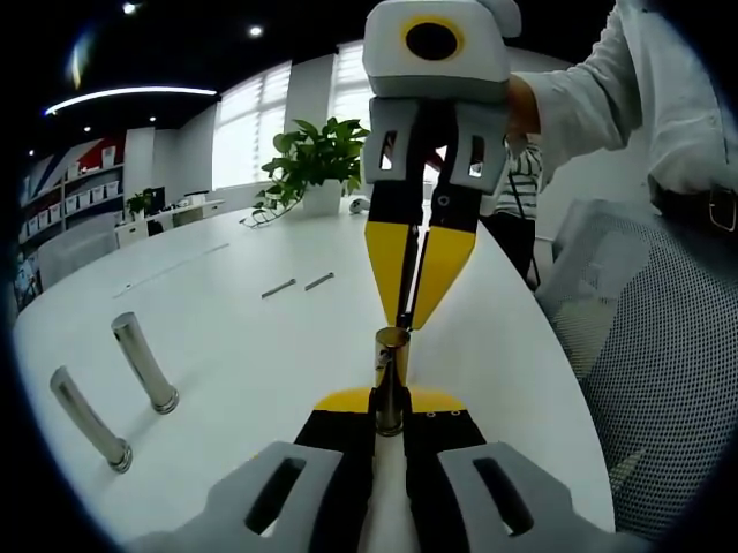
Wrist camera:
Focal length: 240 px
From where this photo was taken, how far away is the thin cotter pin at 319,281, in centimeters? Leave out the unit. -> 29.1
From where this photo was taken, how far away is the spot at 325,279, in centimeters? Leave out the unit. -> 30.0
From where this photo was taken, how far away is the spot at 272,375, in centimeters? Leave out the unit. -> 14.7
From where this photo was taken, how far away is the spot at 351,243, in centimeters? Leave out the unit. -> 47.0
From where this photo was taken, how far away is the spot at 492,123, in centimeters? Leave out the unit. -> 10.8
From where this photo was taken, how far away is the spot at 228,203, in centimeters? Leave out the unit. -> 315.3
